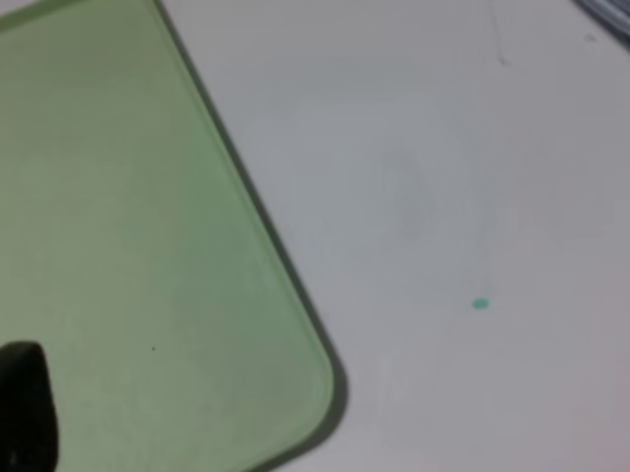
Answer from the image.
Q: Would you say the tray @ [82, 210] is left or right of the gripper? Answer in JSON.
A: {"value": "left"}
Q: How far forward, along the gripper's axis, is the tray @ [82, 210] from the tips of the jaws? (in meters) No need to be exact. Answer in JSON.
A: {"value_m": 0.34}
